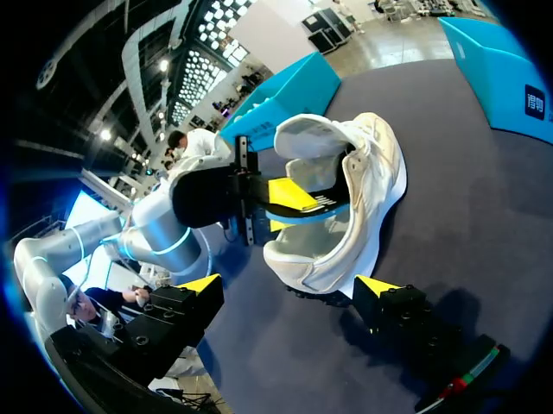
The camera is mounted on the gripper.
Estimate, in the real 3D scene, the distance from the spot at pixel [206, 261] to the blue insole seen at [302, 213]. 0.467 meters
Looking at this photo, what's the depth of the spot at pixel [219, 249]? 0.471 meters
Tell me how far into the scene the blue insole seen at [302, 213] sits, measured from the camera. 0.141 meters
